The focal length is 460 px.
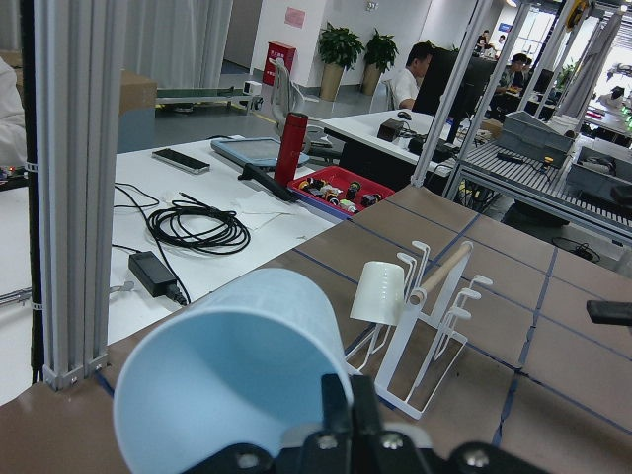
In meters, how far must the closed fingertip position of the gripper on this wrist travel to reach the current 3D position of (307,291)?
0.050

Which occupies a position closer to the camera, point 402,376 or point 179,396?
point 179,396

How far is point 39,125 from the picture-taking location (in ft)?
1.262

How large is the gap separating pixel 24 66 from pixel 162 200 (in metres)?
0.796

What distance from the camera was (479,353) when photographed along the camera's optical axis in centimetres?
79.7

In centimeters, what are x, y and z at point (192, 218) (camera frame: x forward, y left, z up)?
(110.2, 30.4, 4.9)

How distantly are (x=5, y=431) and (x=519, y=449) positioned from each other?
2.057 ft

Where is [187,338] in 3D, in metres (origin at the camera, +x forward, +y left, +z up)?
(0.182, 0.052, -0.039)

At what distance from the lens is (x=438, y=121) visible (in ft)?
4.547

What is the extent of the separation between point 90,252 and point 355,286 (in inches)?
20.57

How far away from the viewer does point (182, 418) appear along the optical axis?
6.76 inches

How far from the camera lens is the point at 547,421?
69.0cm

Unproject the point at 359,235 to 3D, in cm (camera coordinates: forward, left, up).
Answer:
(108.3, -9.8, 0.8)

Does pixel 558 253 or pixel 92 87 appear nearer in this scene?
pixel 92 87

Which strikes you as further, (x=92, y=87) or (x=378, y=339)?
(x=378, y=339)

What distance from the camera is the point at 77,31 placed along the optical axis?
359 millimetres

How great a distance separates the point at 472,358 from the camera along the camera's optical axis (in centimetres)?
77.9

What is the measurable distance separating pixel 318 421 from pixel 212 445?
0.136ft

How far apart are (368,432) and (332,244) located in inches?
35.16

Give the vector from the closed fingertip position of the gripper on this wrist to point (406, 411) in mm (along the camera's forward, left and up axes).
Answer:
(472, -109, -181)

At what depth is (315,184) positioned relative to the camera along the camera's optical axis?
4.627ft

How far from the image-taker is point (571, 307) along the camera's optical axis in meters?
1.031

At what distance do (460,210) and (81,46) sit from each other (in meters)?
1.221

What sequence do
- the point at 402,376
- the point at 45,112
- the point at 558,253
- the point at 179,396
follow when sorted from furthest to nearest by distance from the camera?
1. the point at 558,253
2. the point at 402,376
3. the point at 45,112
4. the point at 179,396

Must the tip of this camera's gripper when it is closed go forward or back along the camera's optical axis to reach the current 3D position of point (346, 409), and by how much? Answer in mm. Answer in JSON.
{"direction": "back", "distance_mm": 27}

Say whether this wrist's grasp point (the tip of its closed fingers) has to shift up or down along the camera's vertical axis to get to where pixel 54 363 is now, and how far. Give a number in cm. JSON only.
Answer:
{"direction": "down", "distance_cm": 8.1}

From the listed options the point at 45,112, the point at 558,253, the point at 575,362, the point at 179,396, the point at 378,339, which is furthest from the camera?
the point at 558,253
